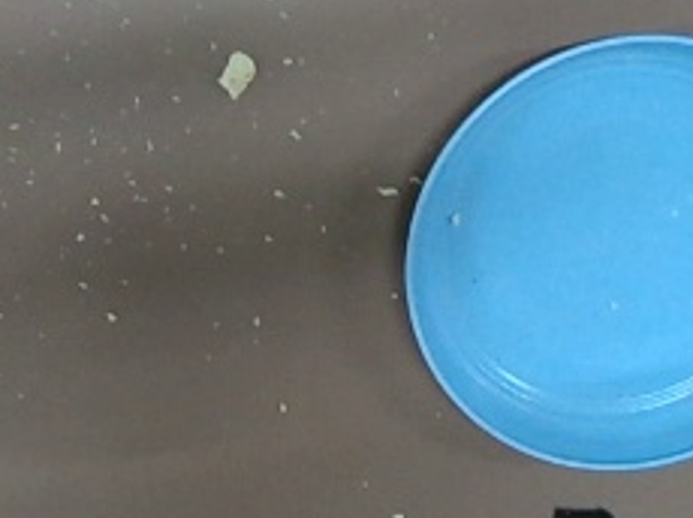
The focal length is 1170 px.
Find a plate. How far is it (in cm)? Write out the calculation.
Pixel: (634, 230)
Endpoints: (632, 37), (632, 468)
Size in pixels = 468 − 37 = 431 px
Real size ≈ 19.7 cm
Distance from the camera = focal length × real size / size in pixels = 1170 × 19.7 / 431 = 53.5 cm
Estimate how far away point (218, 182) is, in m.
0.510
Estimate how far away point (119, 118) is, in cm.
50.1
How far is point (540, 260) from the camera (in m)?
0.518
